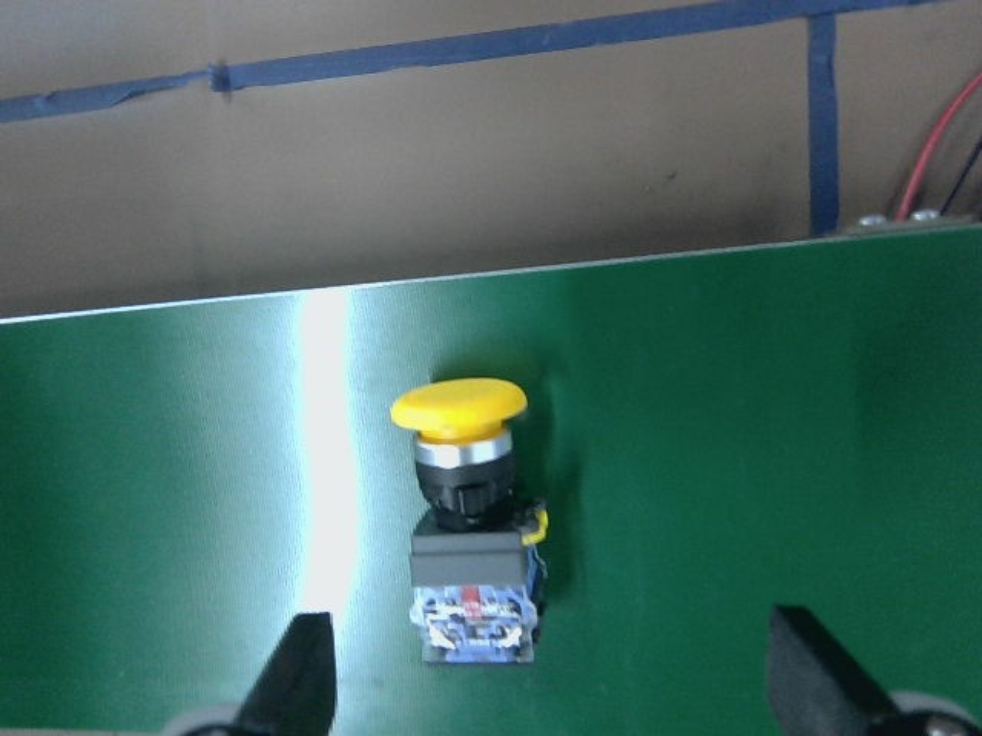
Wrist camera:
> Robot self-check: advance 0.024m in gripper direction; still short of the yellow-capped button? Yes or no?
Yes
> I'm trying to aim at the yellow-capped button — tell me the sideways and up/down shift. Give it in m.
0.020m left / 0.041m up
